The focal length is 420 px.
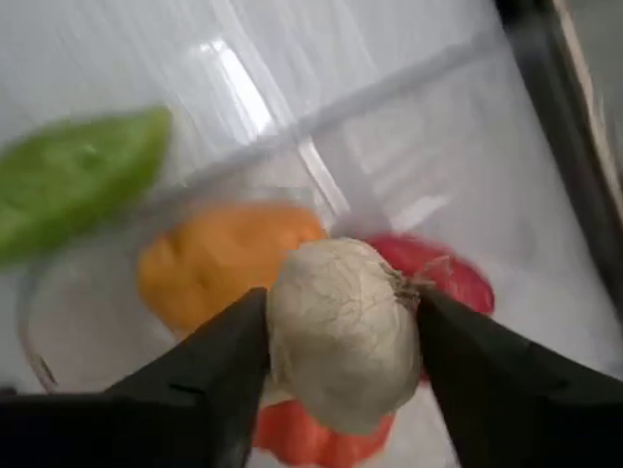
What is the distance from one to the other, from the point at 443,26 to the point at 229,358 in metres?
0.243

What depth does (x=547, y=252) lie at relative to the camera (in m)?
0.279

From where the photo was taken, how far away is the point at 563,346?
29.2cm

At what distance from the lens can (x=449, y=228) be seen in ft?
0.859

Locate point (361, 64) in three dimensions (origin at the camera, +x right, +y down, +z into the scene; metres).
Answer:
(0.028, -0.096, 0.239)

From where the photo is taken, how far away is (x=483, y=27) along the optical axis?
251 mm

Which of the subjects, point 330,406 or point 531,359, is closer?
point 531,359

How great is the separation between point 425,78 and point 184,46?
0.136m

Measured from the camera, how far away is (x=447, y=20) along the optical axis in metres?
0.246

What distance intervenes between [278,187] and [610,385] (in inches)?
7.60

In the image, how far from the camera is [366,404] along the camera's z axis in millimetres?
94

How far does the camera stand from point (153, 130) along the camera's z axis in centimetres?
19.3

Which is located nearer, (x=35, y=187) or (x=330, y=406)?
(x=330, y=406)

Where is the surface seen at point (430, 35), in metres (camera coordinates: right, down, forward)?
(0.069, -0.115, 0.245)

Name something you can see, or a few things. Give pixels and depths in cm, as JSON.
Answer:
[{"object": "white garlic bulb", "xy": [340, 330], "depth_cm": 9.0}]

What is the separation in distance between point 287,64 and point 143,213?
0.371ft

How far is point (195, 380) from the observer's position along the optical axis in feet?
0.201
